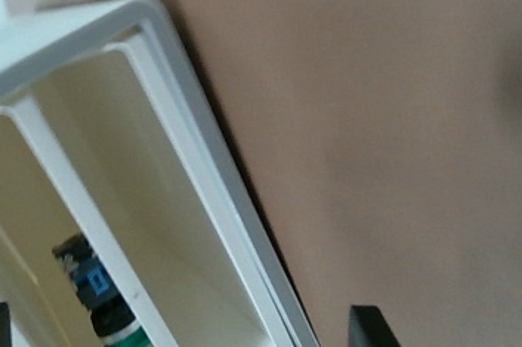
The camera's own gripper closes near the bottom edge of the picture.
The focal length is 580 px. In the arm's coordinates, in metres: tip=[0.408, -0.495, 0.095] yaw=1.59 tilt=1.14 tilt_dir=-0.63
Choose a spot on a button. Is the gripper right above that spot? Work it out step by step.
Button: at (105, 300)
Spot straight below the gripper: (415, 153)
Error right in the image ≈ -0.095 m
Error up in the image ≈ -0.168 m
Image right, in the arm's axes = (cos(yaw), sin(yaw)) = (cos(1.59), sin(1.59)) = (-0.019, 1.000)
Image up, in the arm's axes = (-sin(yaw), cos(yaw)) = (-1.000, -0.019)
Move = error right × image right + error up × image up = -0.095 × (-0.019, 1.000) + (-0.168) × (-1.000, -0.019) = (0.170, -0.092) m
Goal = tip + move = (0.408, -0.495) + (0.170, -0.092) = (0.578, -0.587) m
Distance to move = √(0.170² + (-0.092)²) = 0.193 m
Lined up (within 0.02 m)? 0.193 ≥ 0.02, so no
